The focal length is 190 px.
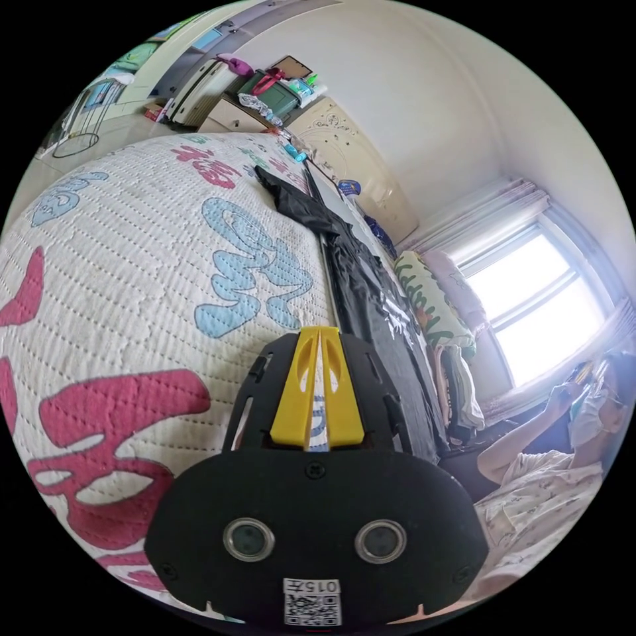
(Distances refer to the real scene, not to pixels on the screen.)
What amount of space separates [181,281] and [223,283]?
3.3cm

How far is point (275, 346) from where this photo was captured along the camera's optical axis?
0.10m

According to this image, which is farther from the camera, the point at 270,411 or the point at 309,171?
the point at 309,171

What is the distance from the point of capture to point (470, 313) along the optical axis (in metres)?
0.97

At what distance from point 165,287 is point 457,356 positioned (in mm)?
951

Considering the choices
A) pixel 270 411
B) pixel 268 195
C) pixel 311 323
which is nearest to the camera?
pixel 270 411

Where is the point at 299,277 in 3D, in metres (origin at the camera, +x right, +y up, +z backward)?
(-0.023, 0.054, -0.211)

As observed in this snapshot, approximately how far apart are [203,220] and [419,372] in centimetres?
47.2

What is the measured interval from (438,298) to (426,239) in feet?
3.88

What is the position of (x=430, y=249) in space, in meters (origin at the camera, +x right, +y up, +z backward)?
(1.211, 0.815, -1.729)

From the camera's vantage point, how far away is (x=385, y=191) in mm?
1668

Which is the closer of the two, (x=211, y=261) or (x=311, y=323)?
(x=211, y=261)

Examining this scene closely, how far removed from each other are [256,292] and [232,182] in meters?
0.18

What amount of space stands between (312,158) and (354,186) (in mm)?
609

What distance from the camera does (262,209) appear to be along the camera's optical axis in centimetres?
21.7

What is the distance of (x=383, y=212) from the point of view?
187.3 cm

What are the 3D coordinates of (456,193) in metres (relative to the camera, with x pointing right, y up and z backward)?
(1.741, 1.667, -1.620)

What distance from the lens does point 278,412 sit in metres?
0.07

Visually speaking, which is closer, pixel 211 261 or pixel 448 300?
pixel 211 261

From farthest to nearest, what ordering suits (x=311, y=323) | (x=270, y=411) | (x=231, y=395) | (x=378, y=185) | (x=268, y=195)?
(x=378, y=185) > (x=268, y=195) > (x=311, y=323) > (x=231, y=395) > (x=270, y=411)

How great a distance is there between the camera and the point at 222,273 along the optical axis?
126 millimetres

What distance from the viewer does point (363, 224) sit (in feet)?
4.16

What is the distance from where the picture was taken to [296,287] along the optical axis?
198 mm
